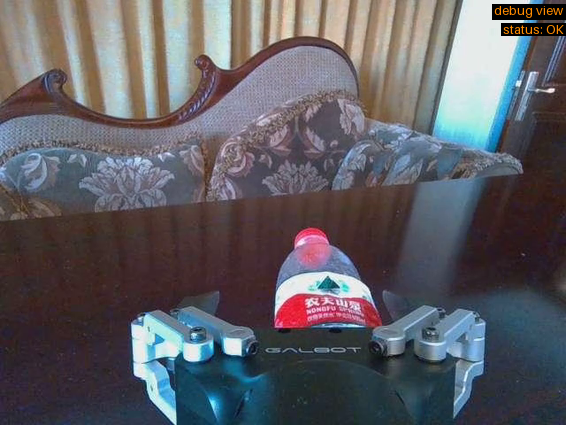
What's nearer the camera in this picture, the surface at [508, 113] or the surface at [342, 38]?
the surface at [508, 113]
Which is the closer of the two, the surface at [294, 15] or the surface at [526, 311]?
the surface at [526, 311]
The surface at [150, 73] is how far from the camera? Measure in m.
1.88m
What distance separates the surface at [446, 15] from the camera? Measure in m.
2.41m
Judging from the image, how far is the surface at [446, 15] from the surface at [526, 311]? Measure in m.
2.74m
